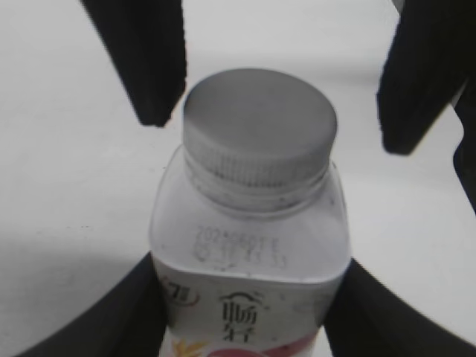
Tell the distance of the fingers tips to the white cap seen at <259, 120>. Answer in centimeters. 5.8 centimeters
